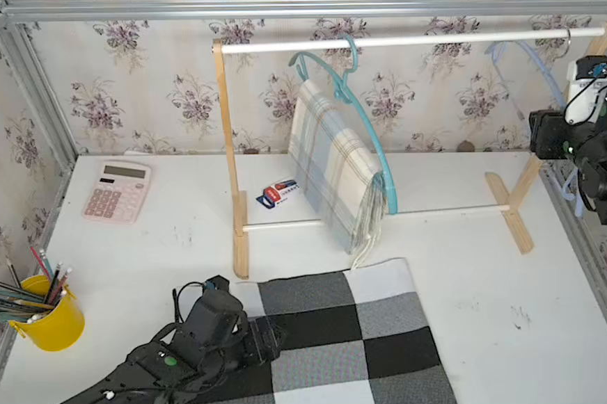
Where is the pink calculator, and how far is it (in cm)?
(118, 194), 113.1 cm
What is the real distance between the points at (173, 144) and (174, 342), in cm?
68.5
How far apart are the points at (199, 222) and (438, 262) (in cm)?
50.9
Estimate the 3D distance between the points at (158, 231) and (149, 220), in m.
0.04
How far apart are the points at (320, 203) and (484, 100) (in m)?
0.49
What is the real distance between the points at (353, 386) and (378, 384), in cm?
4.2
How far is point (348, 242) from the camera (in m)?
0.95
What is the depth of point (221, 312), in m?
0.65
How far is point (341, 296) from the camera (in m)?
0.98
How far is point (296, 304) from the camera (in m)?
0.97
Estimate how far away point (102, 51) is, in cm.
107.1
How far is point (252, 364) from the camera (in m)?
0.75
